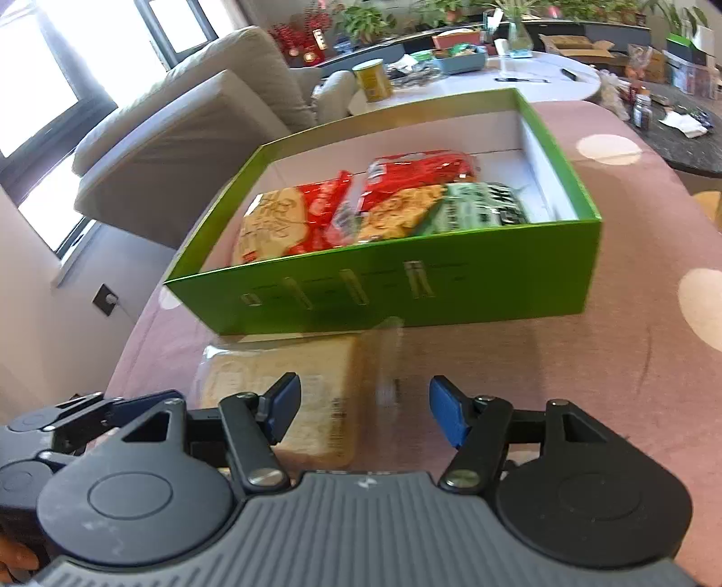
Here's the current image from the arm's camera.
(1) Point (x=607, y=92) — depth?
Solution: 0.560 m from the camera.
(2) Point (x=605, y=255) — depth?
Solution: 0.183 m from the camera.
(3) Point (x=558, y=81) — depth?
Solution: 0.615 m from the camera.
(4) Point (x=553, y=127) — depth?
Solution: 0.294 m from the camera.
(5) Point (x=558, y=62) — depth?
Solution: 0.717 m from the camera.
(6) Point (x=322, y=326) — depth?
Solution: 0.222 m from the camera.
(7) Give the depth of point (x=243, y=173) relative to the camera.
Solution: Somewhere near 0.307 m.
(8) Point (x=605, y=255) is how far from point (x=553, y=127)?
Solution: 0.204 m or so.
